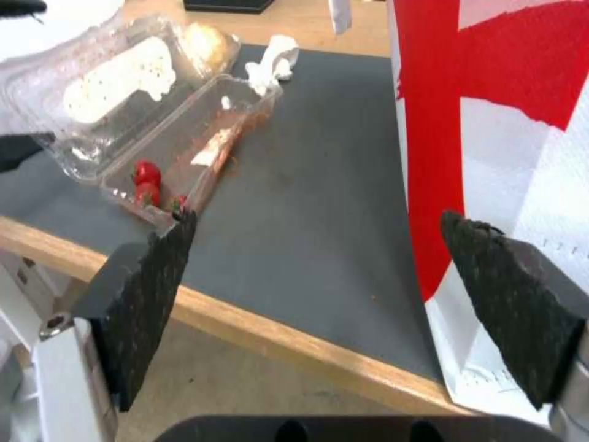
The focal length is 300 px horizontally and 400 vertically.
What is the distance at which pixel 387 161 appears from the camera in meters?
0.343

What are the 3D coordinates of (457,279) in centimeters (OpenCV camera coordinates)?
(8.8, 2.4, 16.1)

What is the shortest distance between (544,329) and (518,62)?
7.7 cm

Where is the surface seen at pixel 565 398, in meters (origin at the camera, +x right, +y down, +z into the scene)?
(0.066, 0.033, 0.073)

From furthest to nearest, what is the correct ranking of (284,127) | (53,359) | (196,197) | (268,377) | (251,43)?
(268,377)
(251,43)
(284,127)
(196,197)
(53,359)

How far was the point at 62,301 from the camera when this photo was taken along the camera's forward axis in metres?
1.108

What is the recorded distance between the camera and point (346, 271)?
0.254m

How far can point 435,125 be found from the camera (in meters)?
0.156

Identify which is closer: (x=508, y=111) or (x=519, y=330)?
(x=519, y=330)

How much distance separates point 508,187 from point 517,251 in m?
0.046

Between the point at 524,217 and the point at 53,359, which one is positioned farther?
the point at 524,217

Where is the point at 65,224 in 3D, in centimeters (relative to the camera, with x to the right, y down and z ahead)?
(-23.9, 0.3, 31.0)

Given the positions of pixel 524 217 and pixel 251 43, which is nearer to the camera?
pixel 524 217

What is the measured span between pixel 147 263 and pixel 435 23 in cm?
14.7

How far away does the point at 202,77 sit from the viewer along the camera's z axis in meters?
0.442

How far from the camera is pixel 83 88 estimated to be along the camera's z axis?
354 millimetres

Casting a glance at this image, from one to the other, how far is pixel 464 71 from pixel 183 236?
130 mm

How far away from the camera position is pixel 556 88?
0.105 m

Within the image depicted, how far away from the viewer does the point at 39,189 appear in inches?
13.56

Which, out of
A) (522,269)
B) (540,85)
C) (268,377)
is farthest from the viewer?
(268,377)

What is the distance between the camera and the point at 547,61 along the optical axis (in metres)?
0.104

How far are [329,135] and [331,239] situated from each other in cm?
13.7

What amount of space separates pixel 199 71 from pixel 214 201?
0.203 m
